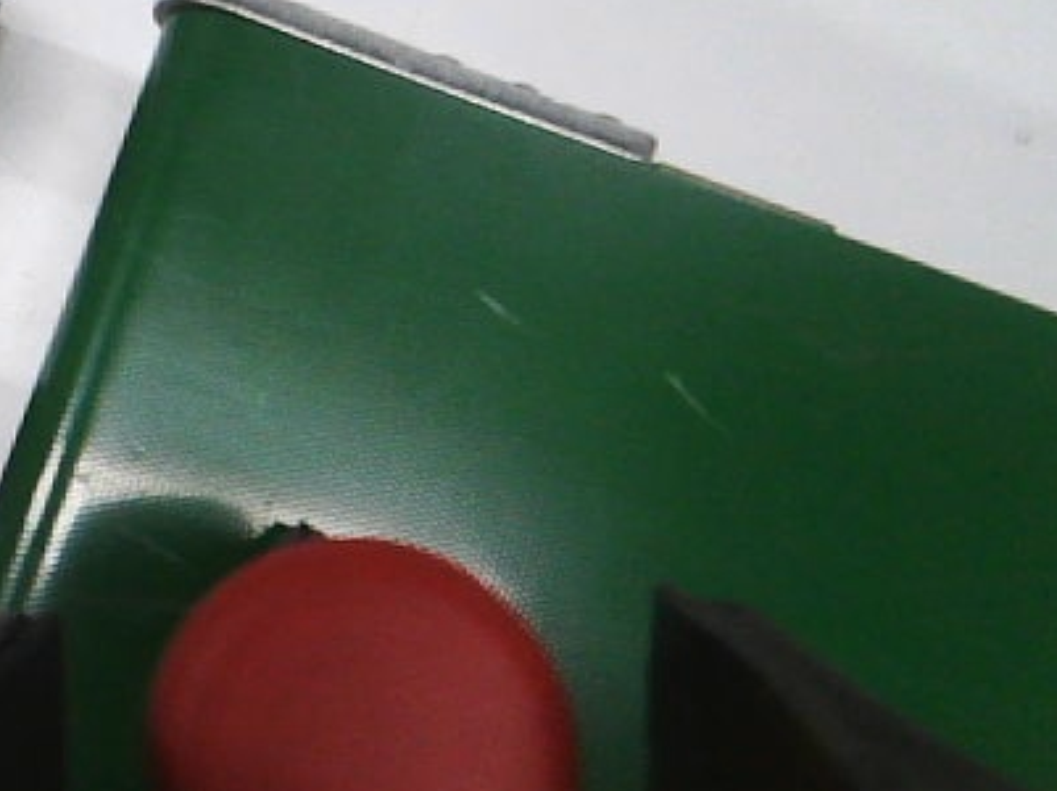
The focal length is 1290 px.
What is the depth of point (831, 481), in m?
0.204
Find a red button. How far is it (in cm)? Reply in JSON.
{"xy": [362, 734], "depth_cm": 10.7}
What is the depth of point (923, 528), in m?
0.205
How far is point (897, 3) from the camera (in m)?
0.296
